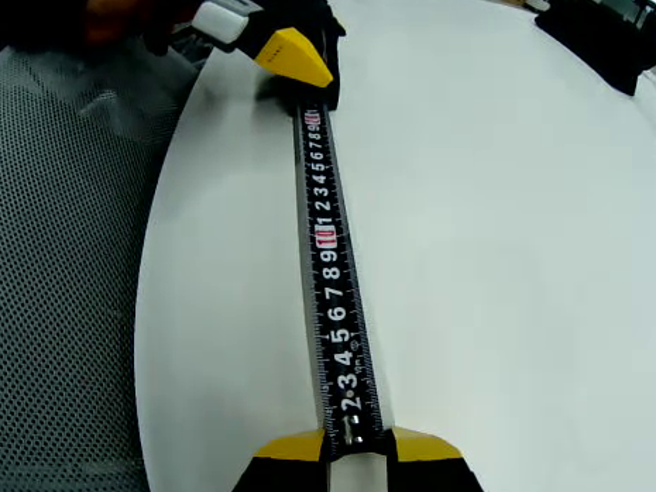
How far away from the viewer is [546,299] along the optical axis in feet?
0.431

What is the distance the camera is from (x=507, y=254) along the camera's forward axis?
0.480 ft

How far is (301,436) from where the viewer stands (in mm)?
88

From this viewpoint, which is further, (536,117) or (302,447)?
(536,117)

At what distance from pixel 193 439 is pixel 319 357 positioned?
3.25 inches

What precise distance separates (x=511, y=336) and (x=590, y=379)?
63mm

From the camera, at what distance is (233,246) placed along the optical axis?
6.54 inches

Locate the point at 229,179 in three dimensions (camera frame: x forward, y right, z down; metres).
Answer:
(0.191, -0.066, -0.046)

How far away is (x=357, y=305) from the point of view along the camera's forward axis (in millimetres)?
132

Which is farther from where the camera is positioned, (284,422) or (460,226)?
(460,226)

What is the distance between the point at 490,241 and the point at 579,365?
0.294 feet

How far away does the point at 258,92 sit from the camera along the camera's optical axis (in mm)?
240

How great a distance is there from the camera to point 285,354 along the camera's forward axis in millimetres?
135

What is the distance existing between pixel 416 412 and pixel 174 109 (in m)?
0.334

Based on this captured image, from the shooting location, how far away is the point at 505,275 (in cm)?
14.1

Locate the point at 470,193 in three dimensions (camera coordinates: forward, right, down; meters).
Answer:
(0.167, 0.086, -0.034)

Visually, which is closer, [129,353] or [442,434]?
[442,434]

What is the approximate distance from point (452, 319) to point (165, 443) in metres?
0.166

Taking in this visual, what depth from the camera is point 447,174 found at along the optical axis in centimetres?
17.5

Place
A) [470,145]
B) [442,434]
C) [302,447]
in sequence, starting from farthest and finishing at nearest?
[470,145] > [442,434] > [302,447]

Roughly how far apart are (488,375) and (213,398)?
0.448 ft

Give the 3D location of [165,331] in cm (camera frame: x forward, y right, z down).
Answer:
(14.7, -9.3, 4.5)

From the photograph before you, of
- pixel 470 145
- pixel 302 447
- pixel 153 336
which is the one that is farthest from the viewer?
pixel 470 145
